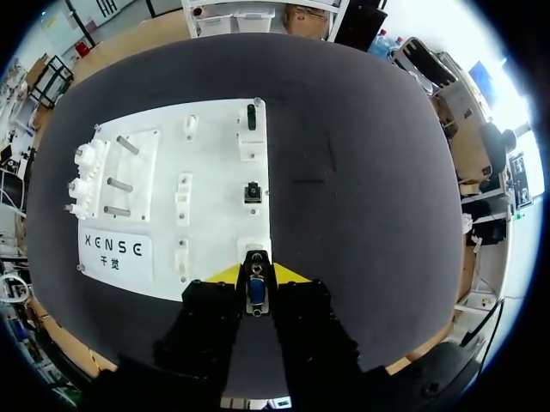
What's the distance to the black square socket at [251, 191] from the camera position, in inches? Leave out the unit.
6.8
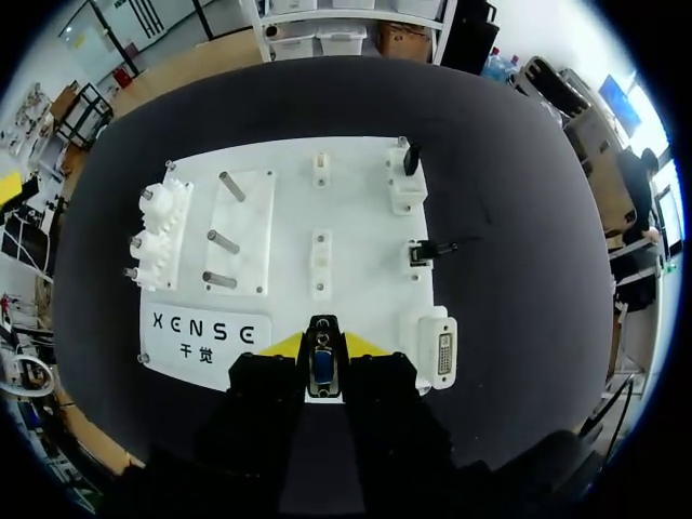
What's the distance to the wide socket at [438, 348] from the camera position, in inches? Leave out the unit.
4.6
